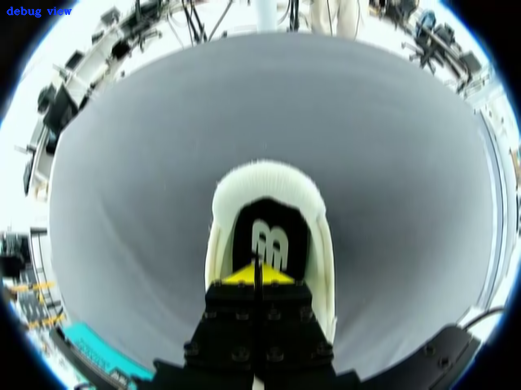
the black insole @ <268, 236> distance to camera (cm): 12.9
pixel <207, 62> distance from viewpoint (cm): 21.2
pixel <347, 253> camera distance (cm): 16.1
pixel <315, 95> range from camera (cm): 18.6
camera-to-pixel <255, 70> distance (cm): 19.9
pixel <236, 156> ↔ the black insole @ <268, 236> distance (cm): 10.0
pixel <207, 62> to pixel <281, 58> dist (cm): 12.2
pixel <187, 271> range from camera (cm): 17.6
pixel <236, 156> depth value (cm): 18.5
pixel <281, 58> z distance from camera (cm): 19.9
